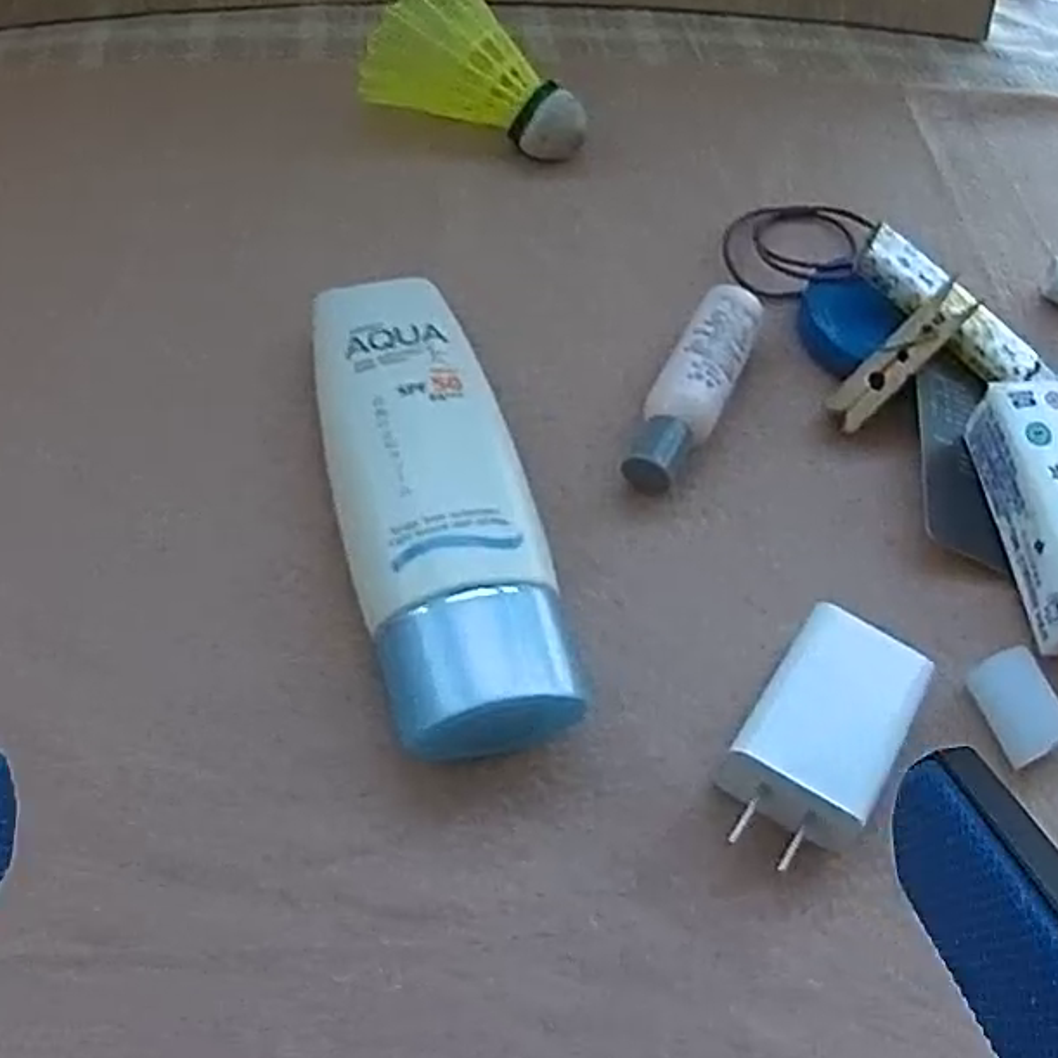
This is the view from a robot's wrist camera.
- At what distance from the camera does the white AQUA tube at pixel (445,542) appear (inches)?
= 9.6
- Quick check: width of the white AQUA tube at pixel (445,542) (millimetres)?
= 45
